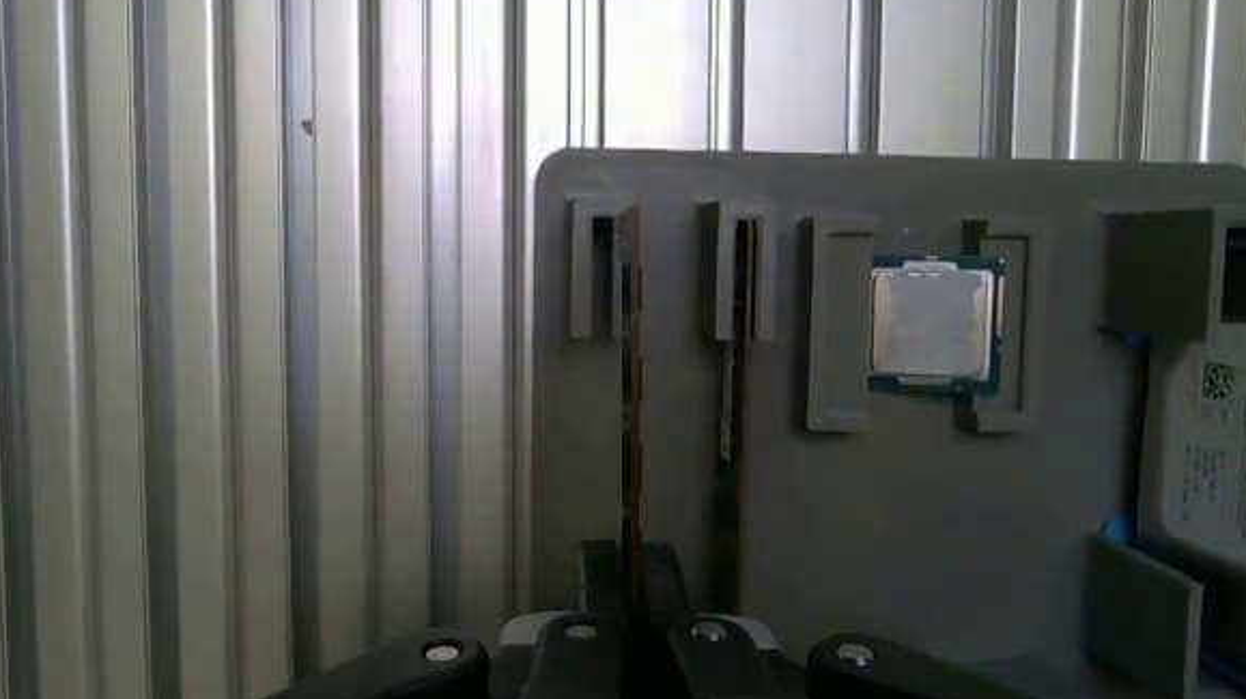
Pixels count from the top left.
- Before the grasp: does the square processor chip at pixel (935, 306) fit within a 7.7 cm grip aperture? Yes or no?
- yes
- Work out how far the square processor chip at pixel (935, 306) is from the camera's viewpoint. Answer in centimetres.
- 22.5 cm
